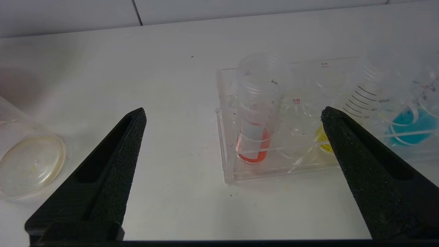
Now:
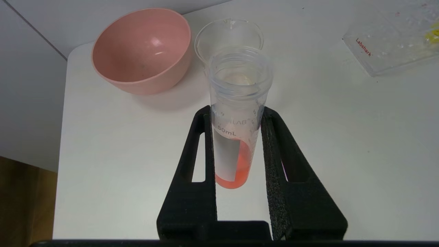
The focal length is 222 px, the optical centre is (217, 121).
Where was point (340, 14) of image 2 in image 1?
[234, 76]
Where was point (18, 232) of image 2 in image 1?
out of view
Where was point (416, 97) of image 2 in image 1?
[277, 235]
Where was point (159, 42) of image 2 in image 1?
out of view
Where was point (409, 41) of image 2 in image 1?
[302, 137]
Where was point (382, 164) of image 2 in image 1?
out of view
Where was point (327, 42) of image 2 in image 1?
[199, 113]
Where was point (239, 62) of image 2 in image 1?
moved
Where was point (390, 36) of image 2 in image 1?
[281, 124]
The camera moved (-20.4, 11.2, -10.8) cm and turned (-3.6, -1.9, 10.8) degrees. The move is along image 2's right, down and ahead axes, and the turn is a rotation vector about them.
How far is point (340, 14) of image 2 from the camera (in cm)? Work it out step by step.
Same point in image 1: (234, 76)
Lens distortion: small
Without the rotation = (234, 76) rotated by (3.6, 1.9, -10.8) degrees = (231, 58)
Shift in x = 231 - 340 = -109 px
Pixels from centre = 231 - 217 = 14 px
Depth = (focal length * move right - pixels from centre * move ahead) / shift = (222 * (-20.4) - 14 * (-10.8)) / (-109) = (-4528.8 - (-151.2)) / (-109) = -4377.6 / (-109) = 40.2 cm
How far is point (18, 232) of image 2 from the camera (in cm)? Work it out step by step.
Same point in image 1: out of view, so can't triangulate
Estimated depth ~ 107.2 cm
